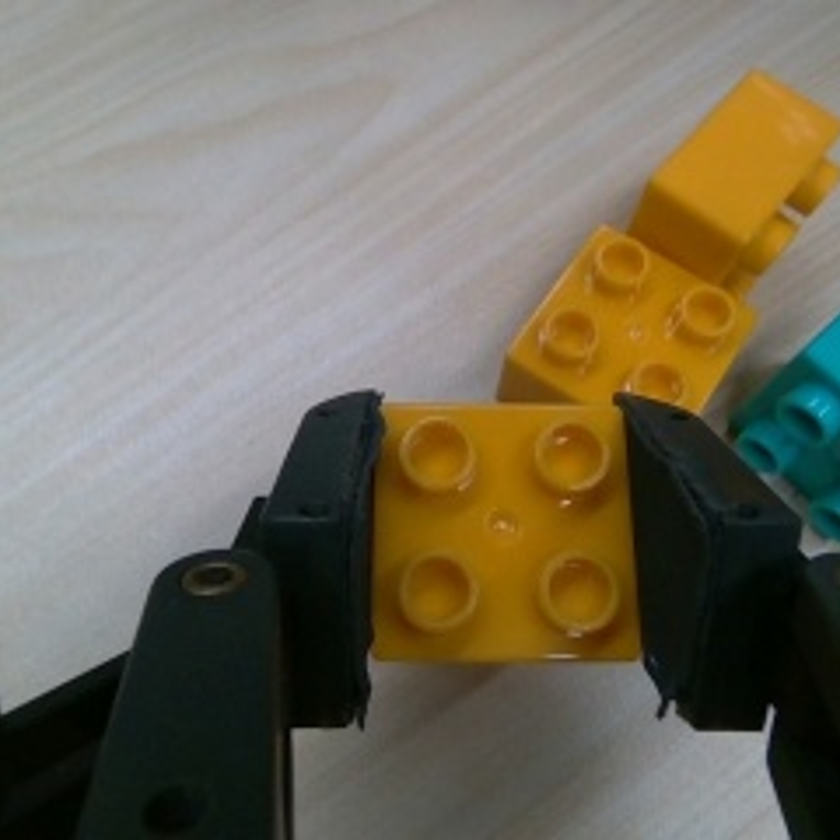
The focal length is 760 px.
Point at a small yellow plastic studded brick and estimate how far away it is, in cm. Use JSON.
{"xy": [505, 575], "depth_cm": 8.9}
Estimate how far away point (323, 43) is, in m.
0.17
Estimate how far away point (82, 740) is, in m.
0.07
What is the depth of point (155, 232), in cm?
15.6
